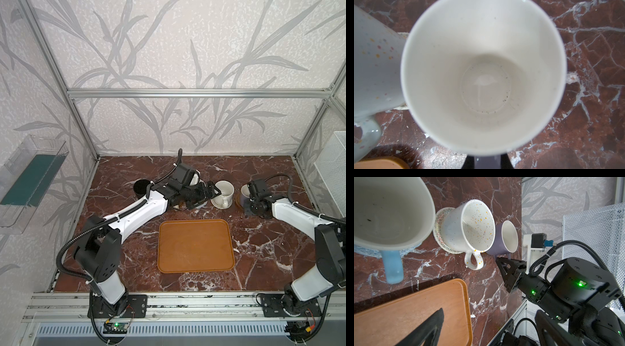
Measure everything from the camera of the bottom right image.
Question: sideways move needed to align with the light blue mug @ (383,213)?
Answer: left 6.7 inches

Question: How far forward, along the gripper's axis, is the light blue mug @ (383,213) from the tips of the jaws?
Answer: 4.3 inches

